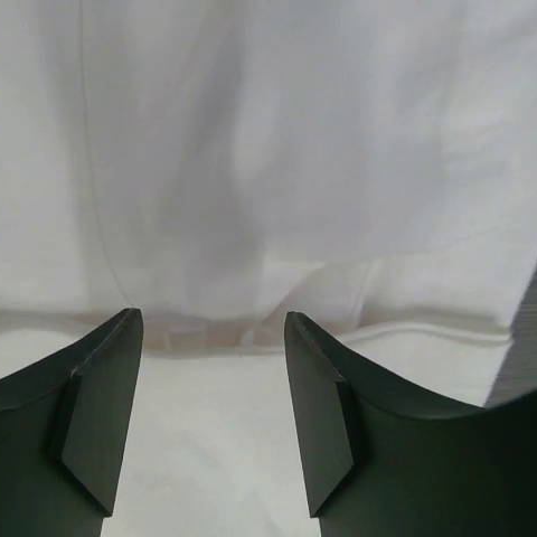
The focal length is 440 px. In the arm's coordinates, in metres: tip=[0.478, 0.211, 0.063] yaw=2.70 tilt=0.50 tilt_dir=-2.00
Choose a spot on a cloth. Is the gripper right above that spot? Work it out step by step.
Cloth: pixel (218, 167)
Where the gripper would land: (212, 274)
Gap right in the picture ≈ 0.001 m
Gap up in the picture ≈ 0.046 m
Picture right, in the arm's axes = (cos(yaw), sin(yaw)) = (cos(2.70), sin(2.70)) = (-0.904, 0.427)
Picture up, in the arm's axes = (-sin(yaw), cos(yaw)) = (-0.427, -0.904)
Move = gap right × picture right + gap up × picture up = 0.001 × (-0.904, 0.427) + 0.046 × (-0.427, -0.904) = (-0.021, -0.041) m
Goal = tip + move = (0.478, 0.211) + (-0.021, -0.041) = (0.457, 0.170) m
Distance to move = √((-0.021)² + (-0.041)²) = 0.046 m
Lined up (within 0.02 m)? 0.046 ≥ 0.02, so no
